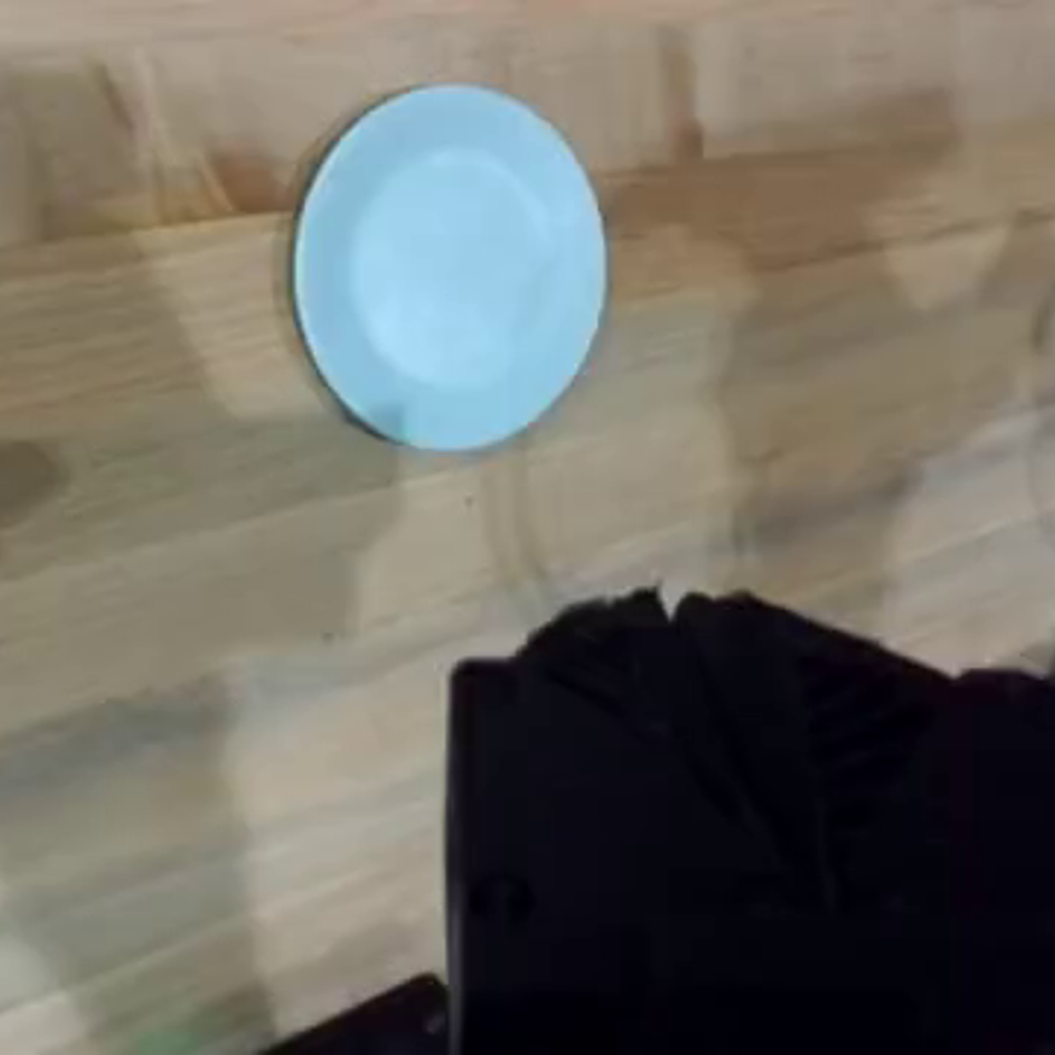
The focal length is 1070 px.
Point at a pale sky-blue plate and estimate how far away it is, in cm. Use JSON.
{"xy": [449, 230], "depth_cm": 34.5}
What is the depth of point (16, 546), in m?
0.307
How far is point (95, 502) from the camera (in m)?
0.315
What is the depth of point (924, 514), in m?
0.498
